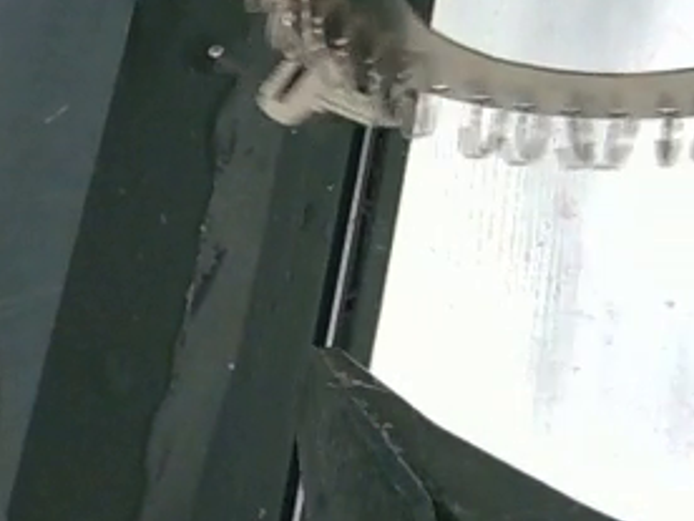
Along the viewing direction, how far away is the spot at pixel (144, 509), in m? about 0.420 m
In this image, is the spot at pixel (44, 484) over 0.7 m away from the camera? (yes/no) no
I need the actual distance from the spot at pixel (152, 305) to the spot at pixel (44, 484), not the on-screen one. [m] about 0.096 m
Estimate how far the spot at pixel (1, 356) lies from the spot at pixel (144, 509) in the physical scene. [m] about 0.113 m
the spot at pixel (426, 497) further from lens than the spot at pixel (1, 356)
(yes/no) no
